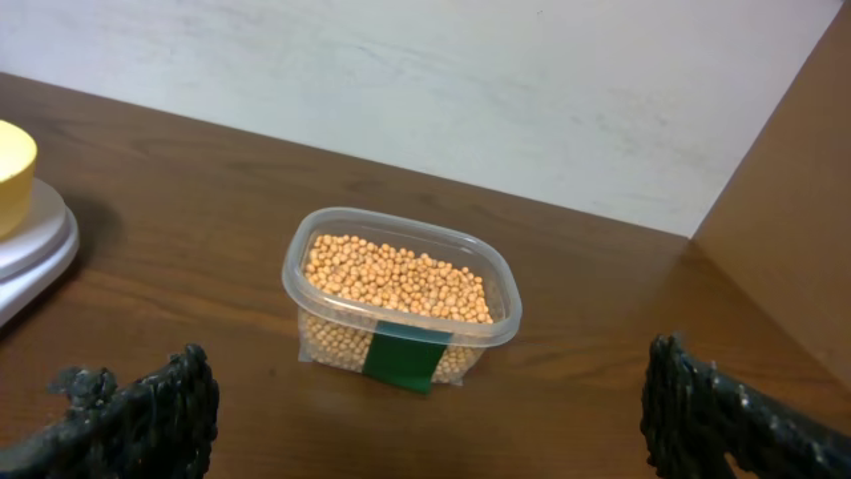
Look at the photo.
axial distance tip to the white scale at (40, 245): 0.162 metres
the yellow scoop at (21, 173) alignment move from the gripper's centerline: 0.234 metres to the left; 0.002 metres up
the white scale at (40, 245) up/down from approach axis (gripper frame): 0.042 metres down
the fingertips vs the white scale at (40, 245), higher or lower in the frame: lower
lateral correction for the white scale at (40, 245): 0.234 metres to the left
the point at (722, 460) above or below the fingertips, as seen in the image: below
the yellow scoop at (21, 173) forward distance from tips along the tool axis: 0.169 metres
